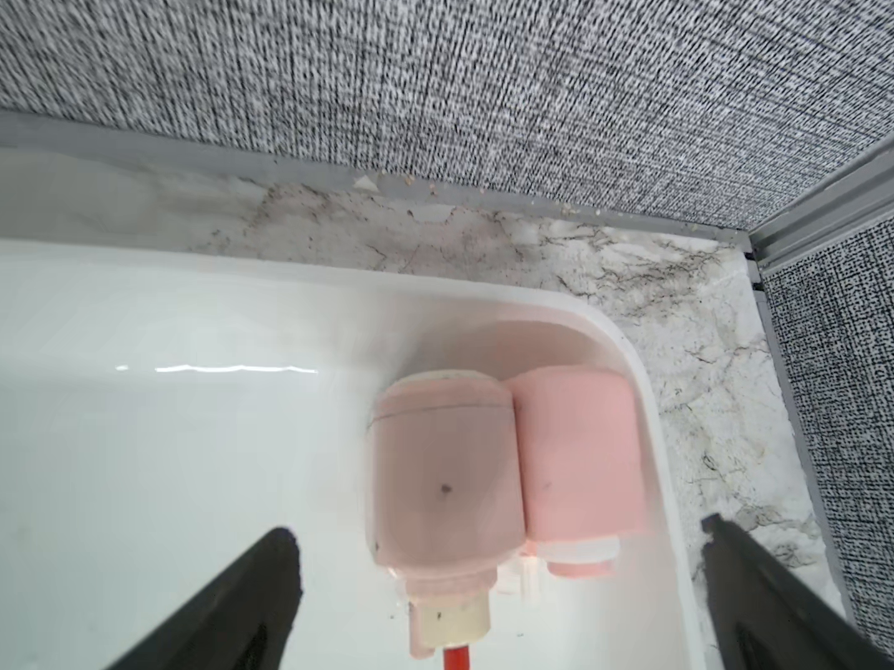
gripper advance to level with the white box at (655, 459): 8.0 centimetres
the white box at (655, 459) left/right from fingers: 6.9 centimetres to the right
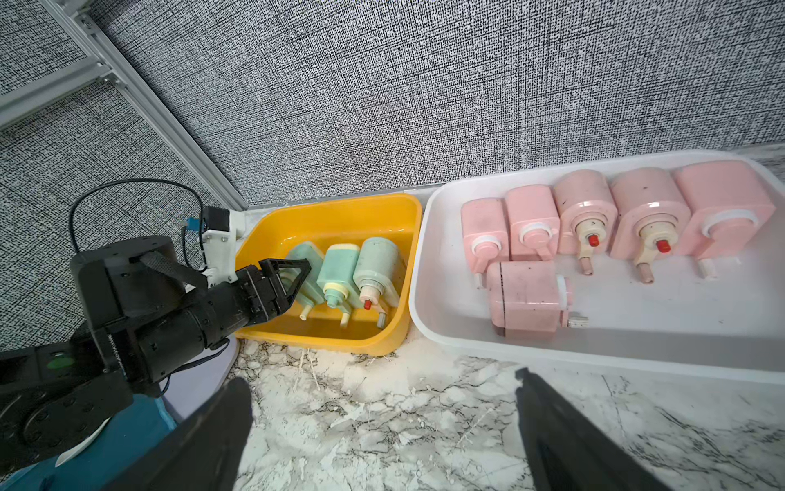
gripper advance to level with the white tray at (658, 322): 16.2 centimetres
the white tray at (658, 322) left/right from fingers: 28.9 centimetres to the right
